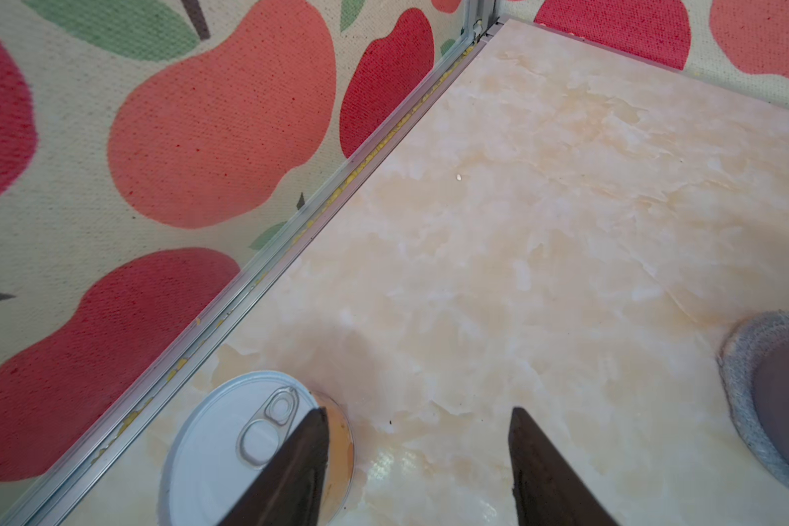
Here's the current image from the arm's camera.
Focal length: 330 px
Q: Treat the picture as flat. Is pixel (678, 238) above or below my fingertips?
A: above
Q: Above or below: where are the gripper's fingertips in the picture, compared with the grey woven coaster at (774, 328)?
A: below
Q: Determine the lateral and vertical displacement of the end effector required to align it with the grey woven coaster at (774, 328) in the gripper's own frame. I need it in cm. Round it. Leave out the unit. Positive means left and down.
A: -24, 7
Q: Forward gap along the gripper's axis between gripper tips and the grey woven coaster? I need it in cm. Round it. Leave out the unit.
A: 11
